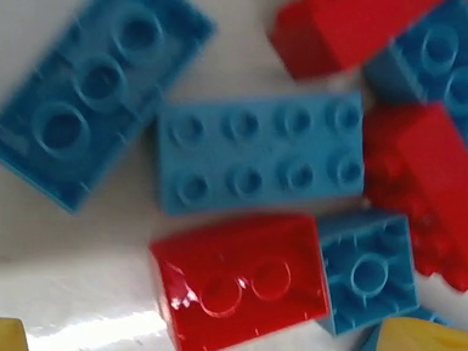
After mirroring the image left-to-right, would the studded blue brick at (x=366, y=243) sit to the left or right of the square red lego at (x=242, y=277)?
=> Left.
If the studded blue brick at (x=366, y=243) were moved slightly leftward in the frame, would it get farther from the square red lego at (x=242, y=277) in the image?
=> No.
